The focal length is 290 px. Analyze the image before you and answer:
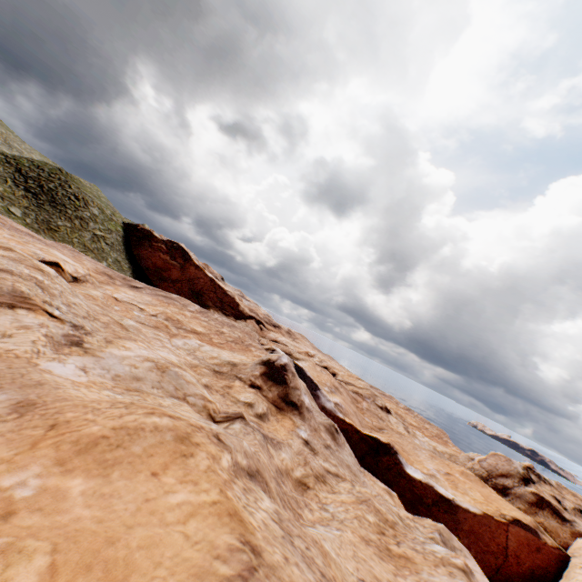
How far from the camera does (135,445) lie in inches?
274

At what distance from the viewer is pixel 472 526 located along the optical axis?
22.1 metres

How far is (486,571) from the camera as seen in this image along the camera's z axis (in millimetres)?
22500

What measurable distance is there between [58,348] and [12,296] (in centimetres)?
316

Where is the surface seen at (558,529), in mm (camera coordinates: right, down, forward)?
(29091, 25930, 31609)

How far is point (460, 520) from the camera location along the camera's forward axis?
22.0m

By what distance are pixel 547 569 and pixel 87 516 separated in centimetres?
3461

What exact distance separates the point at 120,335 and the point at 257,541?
13.6m

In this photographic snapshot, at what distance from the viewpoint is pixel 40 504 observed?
4.87 m

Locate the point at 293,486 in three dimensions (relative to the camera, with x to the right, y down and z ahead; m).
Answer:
(0.10, 8.69, 12.90)

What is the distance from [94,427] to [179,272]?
41.8 metres

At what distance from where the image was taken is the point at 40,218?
33.5 meters

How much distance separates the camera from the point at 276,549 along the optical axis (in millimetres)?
5867

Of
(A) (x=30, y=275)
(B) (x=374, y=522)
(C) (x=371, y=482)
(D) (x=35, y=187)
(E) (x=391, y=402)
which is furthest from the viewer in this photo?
(E) (x=391, y=402)

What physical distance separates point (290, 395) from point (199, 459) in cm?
1329

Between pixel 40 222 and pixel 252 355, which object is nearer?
pixel 252 355

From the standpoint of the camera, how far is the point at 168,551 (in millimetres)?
4828

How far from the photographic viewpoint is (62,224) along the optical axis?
3534cm

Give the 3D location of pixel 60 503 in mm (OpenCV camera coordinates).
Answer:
(-3961, 3648, 5000)

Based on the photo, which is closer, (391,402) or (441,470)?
(441,470)

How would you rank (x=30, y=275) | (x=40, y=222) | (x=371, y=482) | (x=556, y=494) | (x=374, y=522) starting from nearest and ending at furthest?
(x=374, y=522) < (x=30, y=275) < (x=371, y=482) < (x=40, y=222) < (x=556, y=494)

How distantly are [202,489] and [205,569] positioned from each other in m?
1.86
